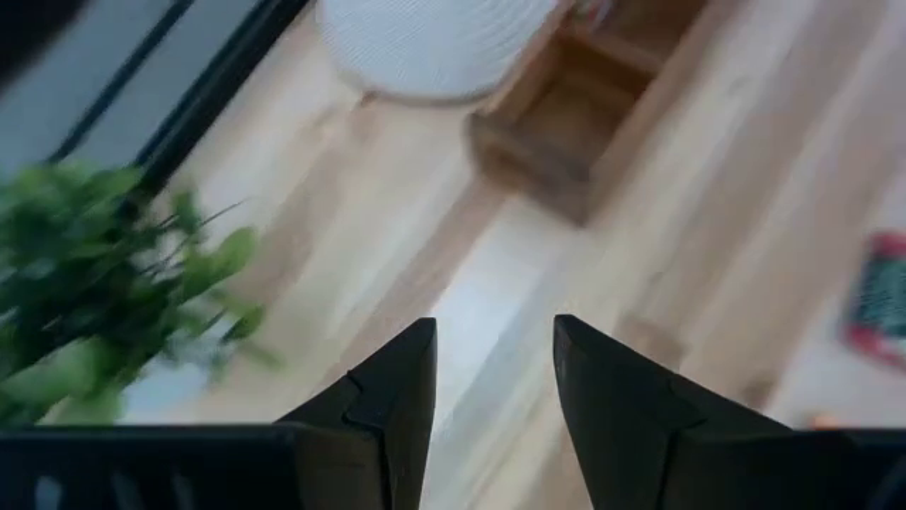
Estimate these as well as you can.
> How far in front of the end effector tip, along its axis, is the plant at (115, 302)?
About 9.1 cm.
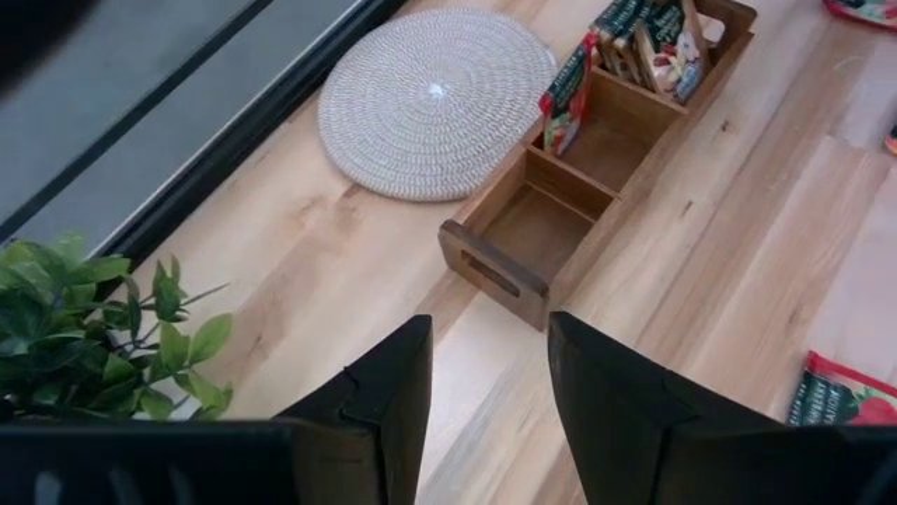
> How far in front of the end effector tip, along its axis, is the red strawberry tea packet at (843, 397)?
About 11.1 cm.
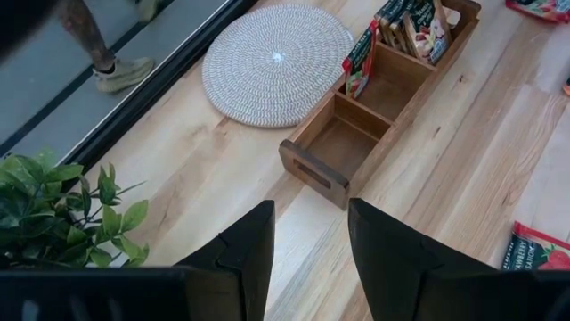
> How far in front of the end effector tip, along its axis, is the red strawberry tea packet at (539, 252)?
About 11.0 cm.
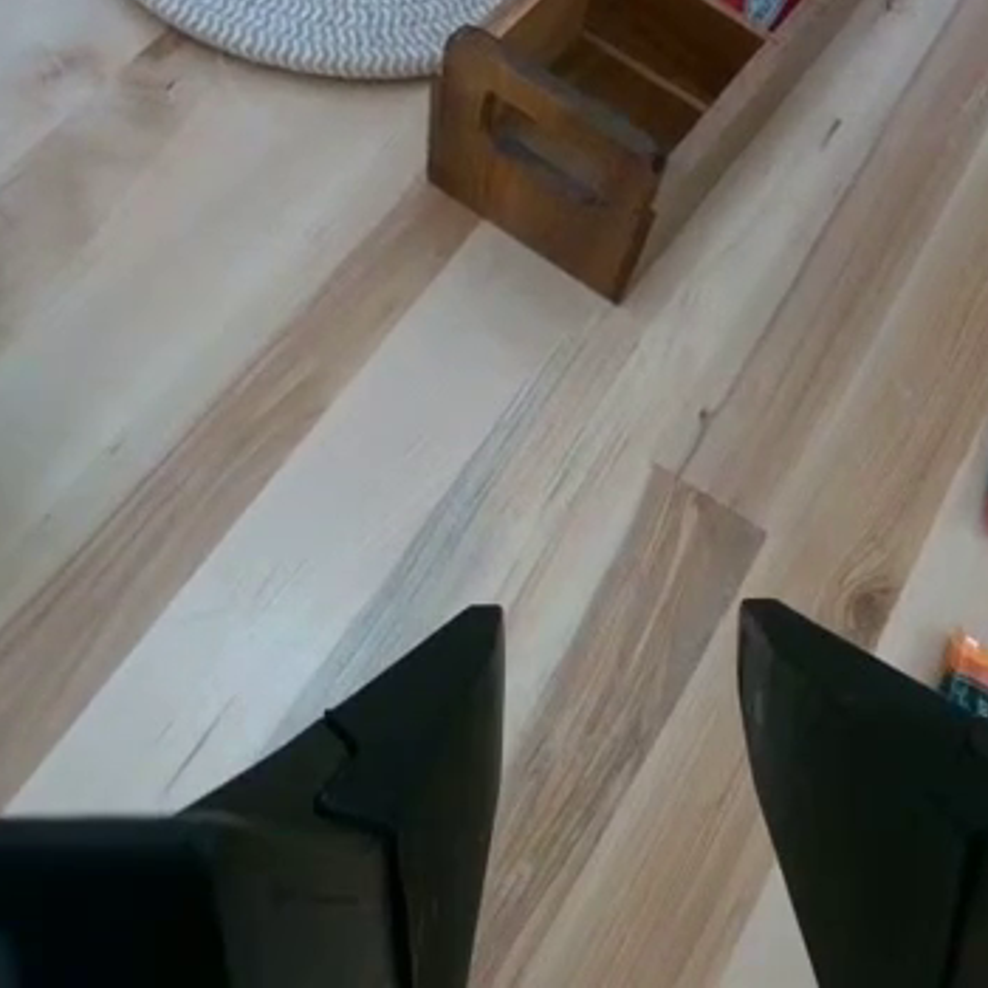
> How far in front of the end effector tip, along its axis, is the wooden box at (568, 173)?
About 18.4 cm.
